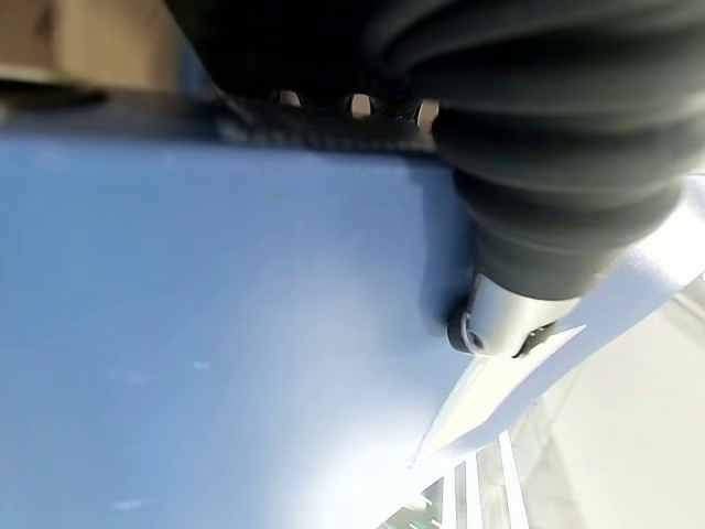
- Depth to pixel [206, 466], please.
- 10.6 cm
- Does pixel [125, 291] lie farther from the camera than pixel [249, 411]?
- no
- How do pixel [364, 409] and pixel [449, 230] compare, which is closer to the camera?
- pixel [449, 230]
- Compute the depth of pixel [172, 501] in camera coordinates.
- 11.4 cm
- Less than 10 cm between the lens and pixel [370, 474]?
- no
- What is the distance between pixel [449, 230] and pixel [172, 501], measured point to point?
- 12.3 cm
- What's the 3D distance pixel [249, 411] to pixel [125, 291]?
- 4.8 cm
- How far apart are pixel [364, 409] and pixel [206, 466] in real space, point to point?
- 5.3 cm
